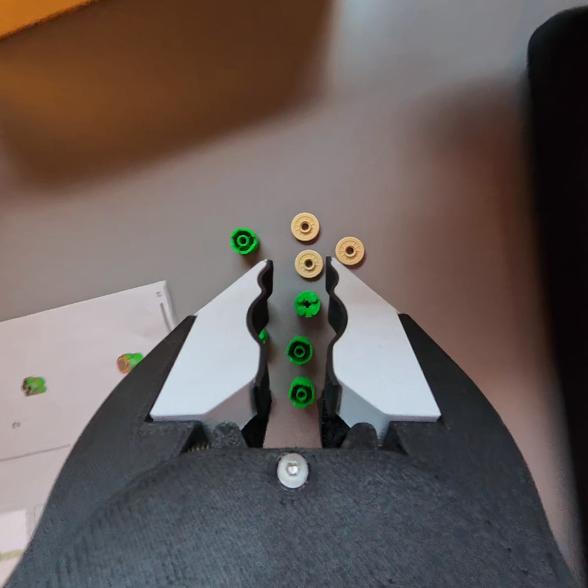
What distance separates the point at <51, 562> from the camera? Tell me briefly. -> 46 millimeters.
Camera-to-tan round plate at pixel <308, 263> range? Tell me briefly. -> 170 millimeters from the camera.
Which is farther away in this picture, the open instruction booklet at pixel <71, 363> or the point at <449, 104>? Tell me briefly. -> Looks like the open instruction booklet at pixel <71, 363>.
